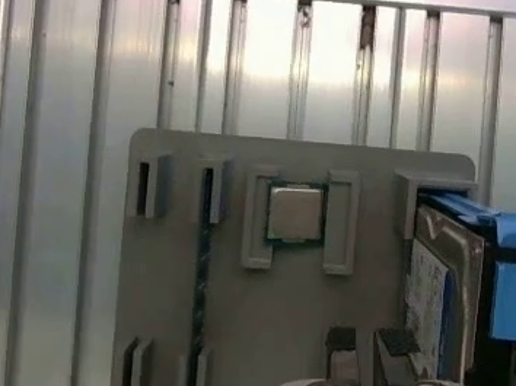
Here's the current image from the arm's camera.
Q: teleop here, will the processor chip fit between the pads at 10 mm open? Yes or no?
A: No
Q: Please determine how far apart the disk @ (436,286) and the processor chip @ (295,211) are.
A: 106 mm
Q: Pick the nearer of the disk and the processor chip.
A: The disk
